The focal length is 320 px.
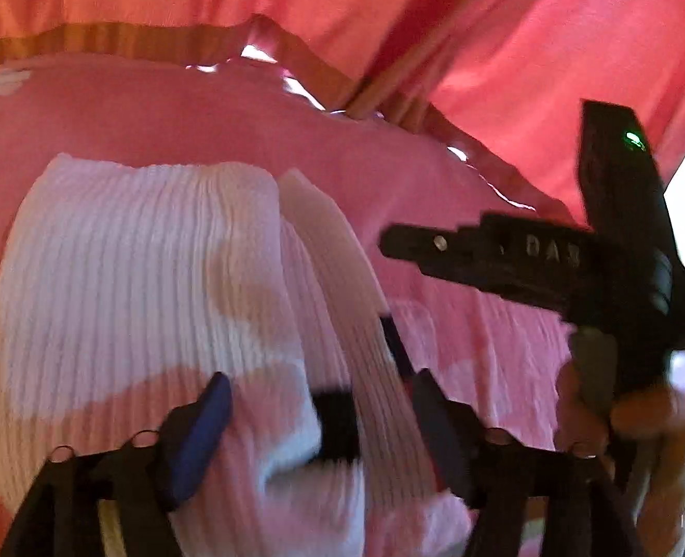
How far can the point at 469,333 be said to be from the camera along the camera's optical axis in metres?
0.322

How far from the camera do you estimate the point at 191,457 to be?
2.76 inches

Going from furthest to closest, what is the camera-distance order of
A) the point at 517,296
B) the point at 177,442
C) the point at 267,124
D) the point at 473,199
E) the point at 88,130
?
the point at 473,199, the point at 267,124, the point at 88,130, the point at 517,296, the point at 177,442

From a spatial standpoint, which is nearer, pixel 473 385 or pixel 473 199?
pixel 473 385

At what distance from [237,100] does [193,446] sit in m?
0.428

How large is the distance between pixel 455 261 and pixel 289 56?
1.617 ft

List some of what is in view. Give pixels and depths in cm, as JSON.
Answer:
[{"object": "pink bedspread", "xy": [155, 113], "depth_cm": 28.4}]

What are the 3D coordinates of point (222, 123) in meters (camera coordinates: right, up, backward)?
(-0.137, 0.183, -0.326)

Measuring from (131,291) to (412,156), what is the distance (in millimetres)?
496

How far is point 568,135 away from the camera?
0.509 metres

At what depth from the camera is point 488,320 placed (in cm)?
35.3

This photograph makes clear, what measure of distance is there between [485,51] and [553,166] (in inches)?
12.28

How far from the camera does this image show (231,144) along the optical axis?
0.310 meters

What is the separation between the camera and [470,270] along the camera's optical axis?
0.113 meters

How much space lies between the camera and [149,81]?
1.024 ft

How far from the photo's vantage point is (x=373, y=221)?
1.143 ft

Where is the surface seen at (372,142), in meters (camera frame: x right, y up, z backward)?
(0.050, 0.213, -0.472)

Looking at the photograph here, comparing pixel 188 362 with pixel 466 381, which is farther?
pixel 466 381
